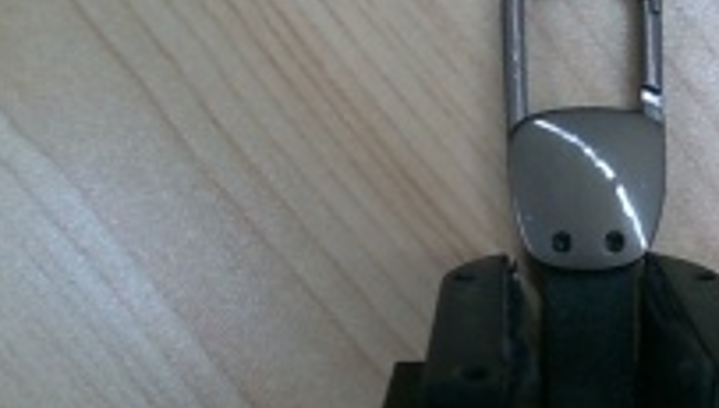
In the real scene, pixel column 649, row 161 and pixel column 483, row 79 are separated by 0.034m, point to point.
Pixel column 5, row 246 lies at a distance from pixel column 235, row 143 of about 0.038m.
As far as I can tell, pixel column 235, row 143 is 0.117m from the camera.
